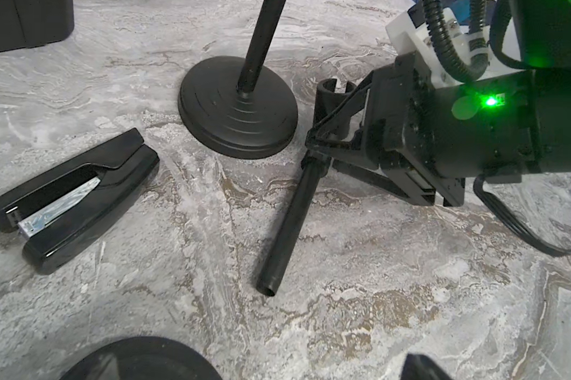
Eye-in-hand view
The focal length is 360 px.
Distance, please: fingertips to the clip-topped stand pole at (x=235, y=101). Use metres. -> 0.259 m
